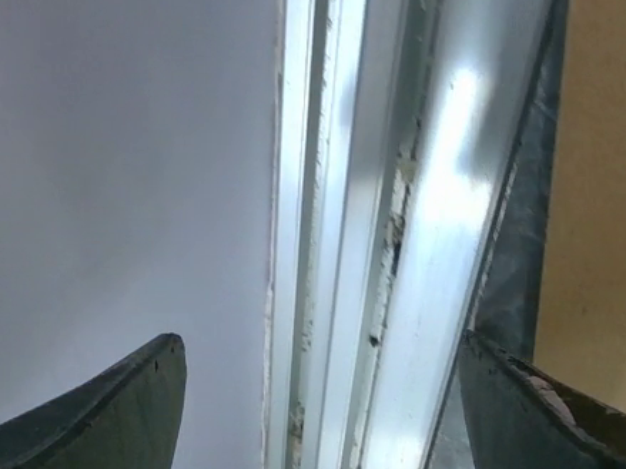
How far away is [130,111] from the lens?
5.83 inches

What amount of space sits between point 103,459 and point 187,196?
98 millimetres

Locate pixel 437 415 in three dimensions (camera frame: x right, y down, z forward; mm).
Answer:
(35, 51, 169)

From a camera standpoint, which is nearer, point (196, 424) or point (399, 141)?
point (399, 141)

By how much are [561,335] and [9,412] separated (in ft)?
0.42

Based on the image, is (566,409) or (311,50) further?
(311,50)

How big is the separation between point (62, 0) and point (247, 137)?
0.267 feet

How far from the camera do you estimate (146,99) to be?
0.15 meters

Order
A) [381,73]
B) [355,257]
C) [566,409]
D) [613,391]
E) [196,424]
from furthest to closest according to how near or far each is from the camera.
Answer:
[196,424] → [355,257] → [381,73] → [613,391] → [566,409]

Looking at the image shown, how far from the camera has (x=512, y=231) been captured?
0.13 m

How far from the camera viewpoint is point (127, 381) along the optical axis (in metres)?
0.11

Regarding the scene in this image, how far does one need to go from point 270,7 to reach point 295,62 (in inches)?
0.68

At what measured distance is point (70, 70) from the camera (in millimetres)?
129

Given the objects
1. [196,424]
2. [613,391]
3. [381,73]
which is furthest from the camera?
[196,424]

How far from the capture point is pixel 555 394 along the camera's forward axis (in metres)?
0.10

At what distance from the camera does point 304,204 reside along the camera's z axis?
8.41 inches

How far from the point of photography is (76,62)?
130 mm

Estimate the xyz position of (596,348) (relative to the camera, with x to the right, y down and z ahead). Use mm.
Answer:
(62, 25, 132)

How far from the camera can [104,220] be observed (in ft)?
0.50

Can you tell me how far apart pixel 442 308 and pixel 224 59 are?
0.09 metres

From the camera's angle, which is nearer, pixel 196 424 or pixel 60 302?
pixel 60 302

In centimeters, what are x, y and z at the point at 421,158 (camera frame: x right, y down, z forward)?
(2.7, -1.8, 15.1)

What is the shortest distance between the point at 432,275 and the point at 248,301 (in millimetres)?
97
